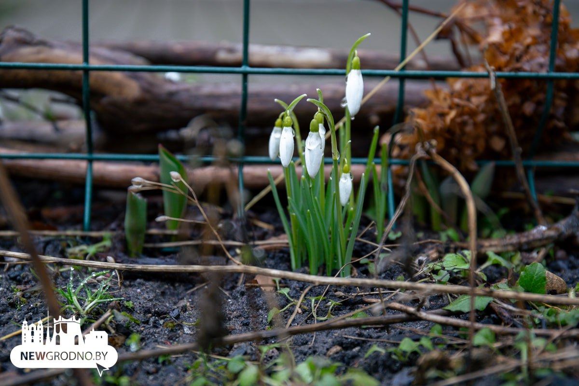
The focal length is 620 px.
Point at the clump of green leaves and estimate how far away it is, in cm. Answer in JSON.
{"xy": [451, 198], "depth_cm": 39.9}
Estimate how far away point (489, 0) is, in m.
0.444
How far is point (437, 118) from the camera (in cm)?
39.4
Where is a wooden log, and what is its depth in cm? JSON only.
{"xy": [266, 54], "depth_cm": 48.8}
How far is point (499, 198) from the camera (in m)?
0.429
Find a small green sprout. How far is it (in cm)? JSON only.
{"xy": [87, 294], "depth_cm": 30.1}
